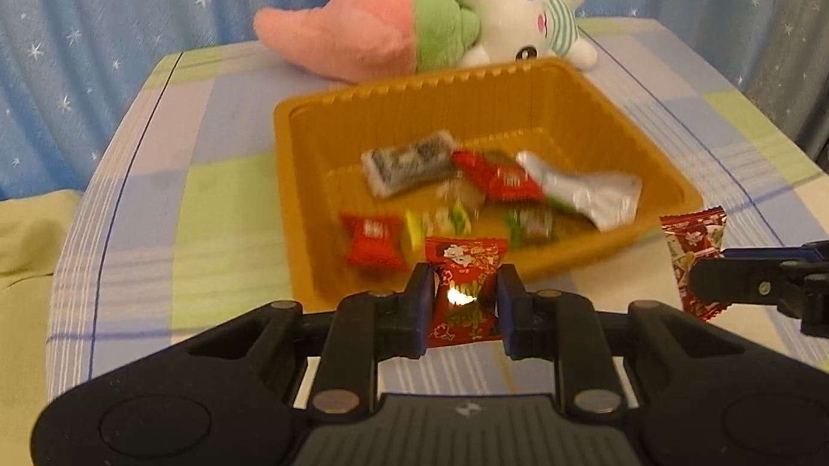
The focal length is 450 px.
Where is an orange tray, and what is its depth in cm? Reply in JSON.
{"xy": [540, 106], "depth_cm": 43.0}
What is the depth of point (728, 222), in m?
0.365
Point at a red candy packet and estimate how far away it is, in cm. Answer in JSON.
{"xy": [464, 314], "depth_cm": 14.4}
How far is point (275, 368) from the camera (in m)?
0.072
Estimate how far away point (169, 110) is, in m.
0.434
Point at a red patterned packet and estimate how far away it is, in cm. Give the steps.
Pixel: (503, 182)
Endpoints: (460, 170), (541, 188)
Apparent size = √((541 − 460)² + (188 − 170)²) = 83 px
True size ≈ 6.5 cm
Distance = focal length × true size / apparent size = 450 × 6.5 / 83 = 35.2 cm
